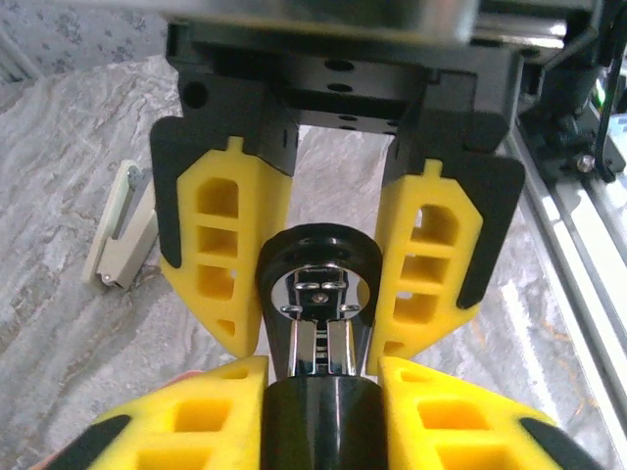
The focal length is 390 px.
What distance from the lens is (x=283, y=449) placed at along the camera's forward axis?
69 mm

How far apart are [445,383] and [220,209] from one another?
0.212ft

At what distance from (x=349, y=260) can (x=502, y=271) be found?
26.4cm

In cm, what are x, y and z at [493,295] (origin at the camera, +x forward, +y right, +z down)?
(30.6, 14.0, 4.8)

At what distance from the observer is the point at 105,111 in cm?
53.6

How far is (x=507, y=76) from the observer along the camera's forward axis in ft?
0.257

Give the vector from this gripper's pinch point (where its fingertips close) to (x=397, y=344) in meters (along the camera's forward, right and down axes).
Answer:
(0.012, 0.020, -0.005)

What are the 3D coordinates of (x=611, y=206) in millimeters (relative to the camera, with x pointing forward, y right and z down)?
(331, 255, -26)

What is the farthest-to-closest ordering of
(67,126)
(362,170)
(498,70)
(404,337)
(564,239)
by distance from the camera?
(67,126)
(362,170)
(564,239)
(404,337)
(498,70)

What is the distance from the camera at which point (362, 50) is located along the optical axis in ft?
0.256

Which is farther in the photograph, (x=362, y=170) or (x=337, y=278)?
(x=362, y=170)

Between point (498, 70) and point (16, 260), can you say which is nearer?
point (498, 70)

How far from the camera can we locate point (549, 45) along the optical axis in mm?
82

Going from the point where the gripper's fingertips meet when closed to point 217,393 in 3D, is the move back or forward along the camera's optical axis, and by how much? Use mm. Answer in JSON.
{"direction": "back", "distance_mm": 21}

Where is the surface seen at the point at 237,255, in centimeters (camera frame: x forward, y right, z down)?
(9.9, -2.1, 0.5)

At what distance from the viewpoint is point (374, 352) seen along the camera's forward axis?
105 millimetres

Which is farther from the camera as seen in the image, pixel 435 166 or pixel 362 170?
pixel 362 170

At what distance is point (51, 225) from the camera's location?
0.432 meters

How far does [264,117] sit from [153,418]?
6.5 centimetres

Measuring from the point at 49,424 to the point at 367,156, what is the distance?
0.375 metres

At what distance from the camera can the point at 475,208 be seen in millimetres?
87

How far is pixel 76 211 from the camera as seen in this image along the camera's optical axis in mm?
437

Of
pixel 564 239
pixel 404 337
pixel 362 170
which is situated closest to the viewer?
pixel 404 337

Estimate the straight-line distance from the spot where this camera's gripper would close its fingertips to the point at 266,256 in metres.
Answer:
0.034

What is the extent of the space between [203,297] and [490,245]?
74 millimetres

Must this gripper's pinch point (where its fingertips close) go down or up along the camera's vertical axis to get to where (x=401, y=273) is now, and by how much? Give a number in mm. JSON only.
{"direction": "up", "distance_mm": 25}
